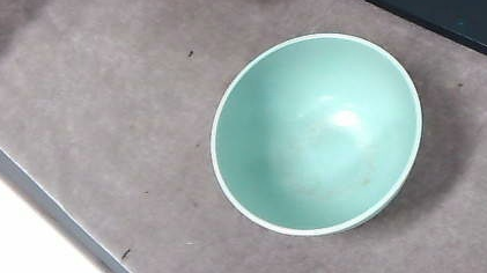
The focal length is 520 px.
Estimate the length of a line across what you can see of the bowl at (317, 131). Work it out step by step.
Real span ≈ 11.7 cm
Edges: (211, 134), (421, 134)
Span in pixels = 421 - 211 = 210 px
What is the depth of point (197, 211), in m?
0.360
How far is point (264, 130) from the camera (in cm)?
33.6
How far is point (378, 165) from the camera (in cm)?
31.8
